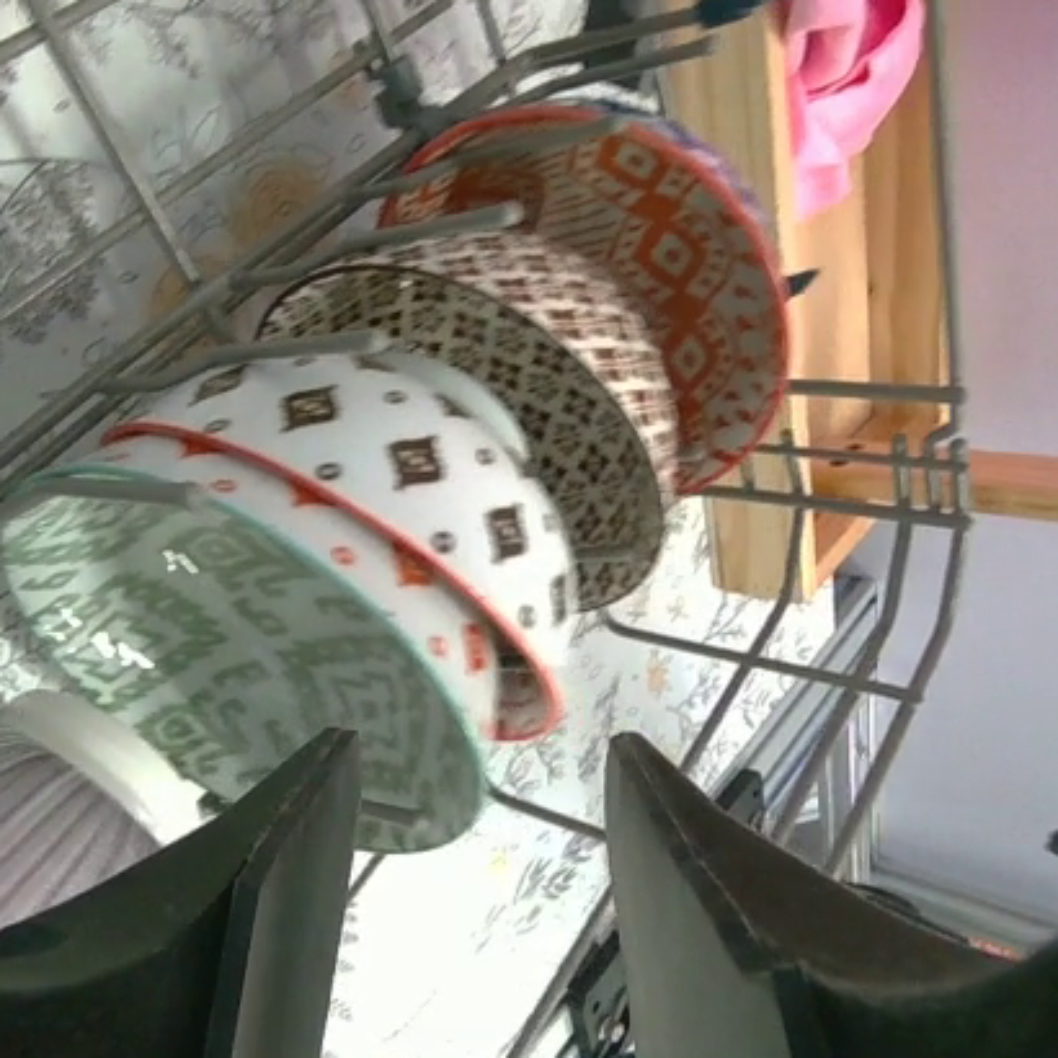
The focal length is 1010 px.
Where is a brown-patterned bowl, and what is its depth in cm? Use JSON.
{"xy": [514, 310], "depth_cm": 19.9}
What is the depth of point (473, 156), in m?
0.234
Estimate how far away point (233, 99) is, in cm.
27.2
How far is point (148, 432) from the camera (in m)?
0.185
